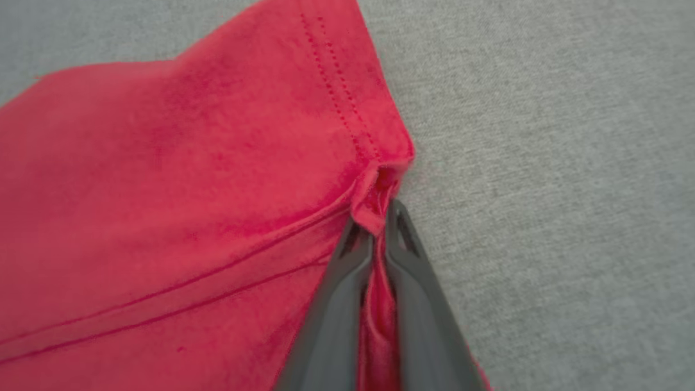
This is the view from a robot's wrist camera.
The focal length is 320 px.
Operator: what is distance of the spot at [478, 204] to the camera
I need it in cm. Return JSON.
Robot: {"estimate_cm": 10.0}
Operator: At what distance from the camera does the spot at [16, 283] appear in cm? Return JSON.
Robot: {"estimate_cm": 10.0}
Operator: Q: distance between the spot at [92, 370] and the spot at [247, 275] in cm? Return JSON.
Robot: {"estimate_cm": 5.2}
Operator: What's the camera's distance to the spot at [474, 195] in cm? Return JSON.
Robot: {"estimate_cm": 10.1}
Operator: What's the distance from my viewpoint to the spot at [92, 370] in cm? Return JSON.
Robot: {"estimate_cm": 9.4}
